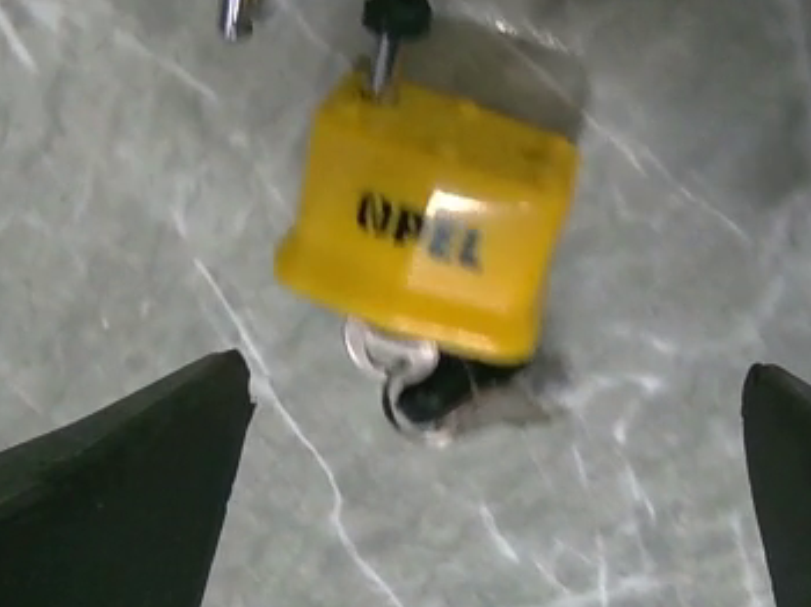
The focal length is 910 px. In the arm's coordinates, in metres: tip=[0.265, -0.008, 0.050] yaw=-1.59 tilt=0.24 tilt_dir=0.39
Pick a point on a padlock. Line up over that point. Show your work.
Padlock: pixel (432, 209)
Where the gripper would land: (502, 338)
Error right in the image ≈ -0.011 m
Error up in the image ≈ 0.024 m
Image right, in the arm's axes = (cos(yaw), sin(yaw)) = (cos(-1.59), sin(-1.59)) = (-0.019, -1.000)
Image up, in the arm's axes = (-sin(yaw), cos(yaw)) = (1.000, -0.019)
Move = error right × image right + error up × image up = -0.011 × (-0.019, -1.000) + 0.024 × (1.000, -0.019) = (0.024, 0.011) m
Target = tip + move = (0.265, -0.008) + (0.024, 0.011) = (0.289, 0.003) m
Distance to move = √(0.024² + 0.011²) = 0.026 m
Lined up before moving (within 0.02 m)? 0.026 ≥ 0.02, so no
